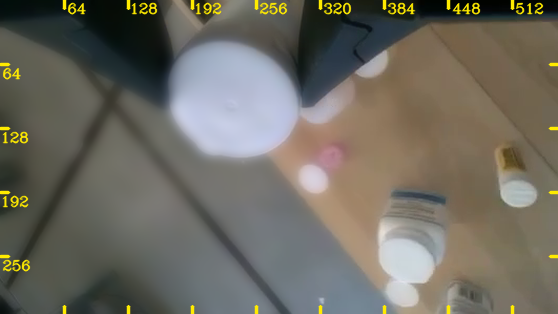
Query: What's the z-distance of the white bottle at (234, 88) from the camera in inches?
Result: 3.6 inches
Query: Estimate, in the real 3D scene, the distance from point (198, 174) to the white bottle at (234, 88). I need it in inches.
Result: 71.0 inches
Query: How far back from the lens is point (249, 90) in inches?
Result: 3.6 inches
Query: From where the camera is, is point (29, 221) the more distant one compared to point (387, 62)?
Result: Yep
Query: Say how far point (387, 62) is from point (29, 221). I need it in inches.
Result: 142.7 inches
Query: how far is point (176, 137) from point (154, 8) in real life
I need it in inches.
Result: 70.7 inches
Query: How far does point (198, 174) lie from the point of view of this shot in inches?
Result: 72.5 inches
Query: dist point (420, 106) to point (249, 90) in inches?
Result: 9.2 inches
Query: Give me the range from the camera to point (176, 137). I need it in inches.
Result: 71.0 inches
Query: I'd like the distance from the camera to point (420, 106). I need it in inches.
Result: 11.3 inches
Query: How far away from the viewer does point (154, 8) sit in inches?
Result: 3.3 inches
